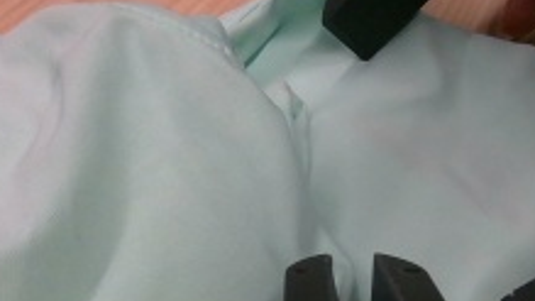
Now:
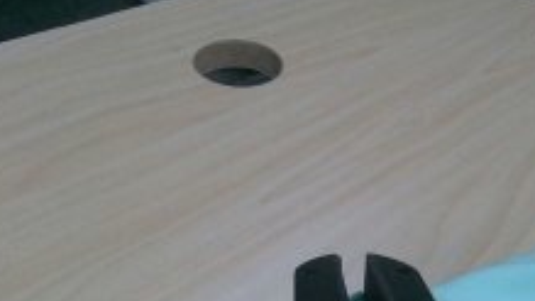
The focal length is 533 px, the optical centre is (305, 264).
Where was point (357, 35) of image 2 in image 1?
out of view
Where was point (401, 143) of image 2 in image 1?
out of view
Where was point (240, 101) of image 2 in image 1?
out of view
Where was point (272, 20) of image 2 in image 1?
out of view
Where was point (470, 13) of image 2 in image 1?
out of view
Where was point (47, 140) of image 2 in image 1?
out of view
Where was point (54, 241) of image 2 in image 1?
out of view
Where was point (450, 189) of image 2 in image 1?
out of view
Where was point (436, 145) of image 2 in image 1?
out of view
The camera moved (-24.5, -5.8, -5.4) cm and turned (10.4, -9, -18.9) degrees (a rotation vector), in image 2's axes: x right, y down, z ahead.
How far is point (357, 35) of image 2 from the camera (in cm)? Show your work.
In image 1: out of view, so can't triangulate
Depth ≈ 33.1 cm
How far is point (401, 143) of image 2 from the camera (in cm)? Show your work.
In image 1: out of view, so can't triangulate
Depth ≈ 26.5 cm
